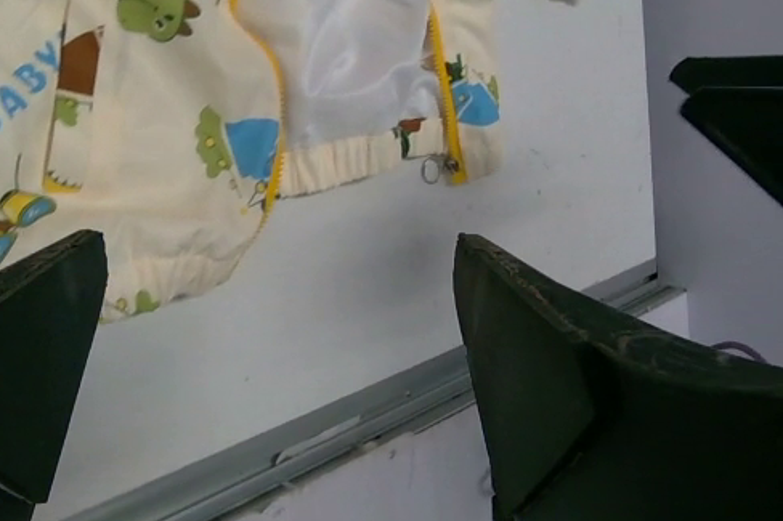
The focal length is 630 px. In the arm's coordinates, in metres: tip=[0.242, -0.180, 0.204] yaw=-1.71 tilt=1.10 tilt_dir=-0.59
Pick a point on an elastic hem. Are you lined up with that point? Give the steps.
Elastic hem: pixel (344, 167)
Where the gripper would land if lowered straight down: (29, 226)
Gap right in the picture ≈ 0.183 m
Gap up in the picture ≈ 0.034 m
Picture right, in the arm's axes = (cos(yaw), sin(yaw)) = (cos(-1.71), sin(-1.71)) = (-0.139, -0.990)
Picture up, in the arm's axes = (-sin(yaw), cos(yaw)) = (0.990, -0.139)
Move = gap right × picture right + gap up × picture up = 0.183 × (-0.139, -0.990) + 0.034 × (0.990, -0.139) = (0.008, -0.186) m
New position = tip + move = (0.242, -0.180) + (0.008, -0.186) = (0.250, -0.366) m
Length of the move = √(0.008² + (-0.186)²) = 0.186 m
Lined up (within 0.02 m)? 0.186 ≥ 0.02, so no
